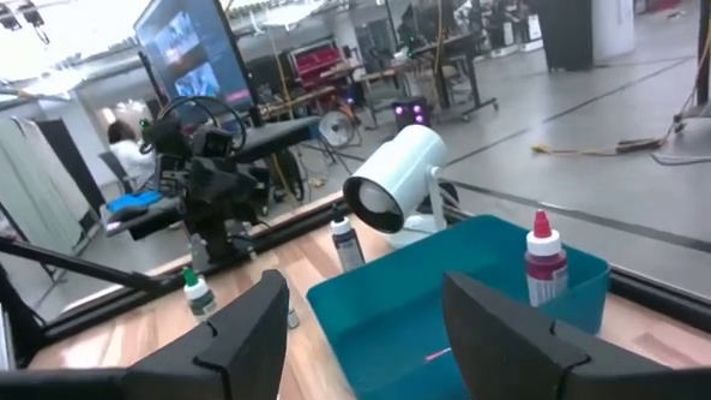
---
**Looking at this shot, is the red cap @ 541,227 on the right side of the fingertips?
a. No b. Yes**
b. Yes

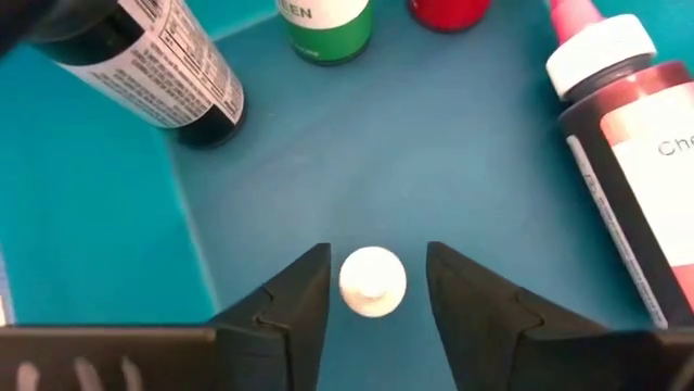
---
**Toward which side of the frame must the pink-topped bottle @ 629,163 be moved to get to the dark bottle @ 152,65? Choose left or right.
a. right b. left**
b. left

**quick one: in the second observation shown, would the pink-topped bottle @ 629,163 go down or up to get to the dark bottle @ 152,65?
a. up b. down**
a. up

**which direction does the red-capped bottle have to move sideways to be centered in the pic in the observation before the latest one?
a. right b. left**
b. left

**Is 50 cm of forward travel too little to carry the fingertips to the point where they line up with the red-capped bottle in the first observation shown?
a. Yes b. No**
b. No

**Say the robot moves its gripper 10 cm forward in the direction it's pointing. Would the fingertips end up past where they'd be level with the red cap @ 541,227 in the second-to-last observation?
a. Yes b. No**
b. No

